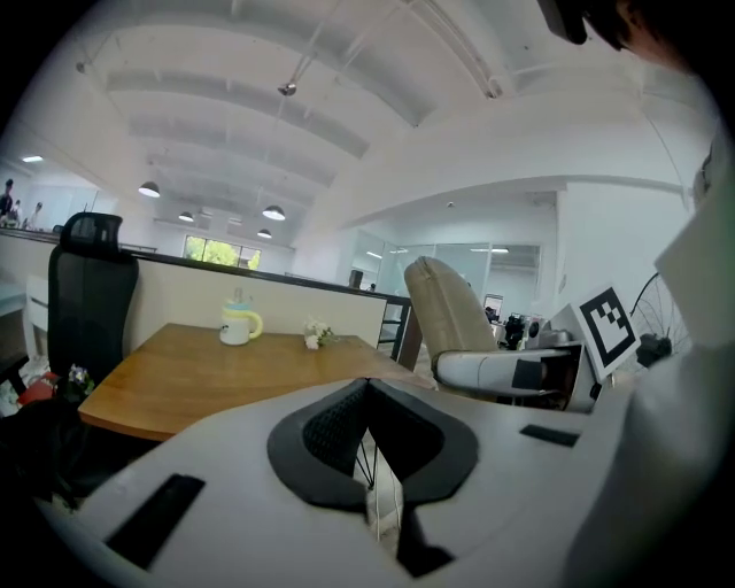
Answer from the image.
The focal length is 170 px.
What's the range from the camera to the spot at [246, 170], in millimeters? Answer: 3133 mm.
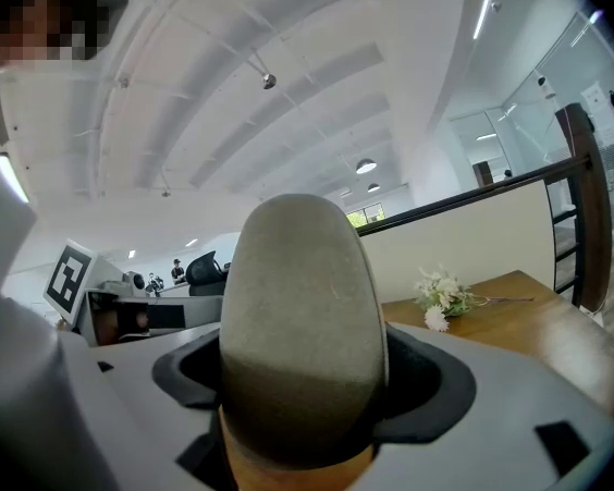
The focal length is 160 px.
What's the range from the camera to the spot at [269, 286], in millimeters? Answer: 77 mm.
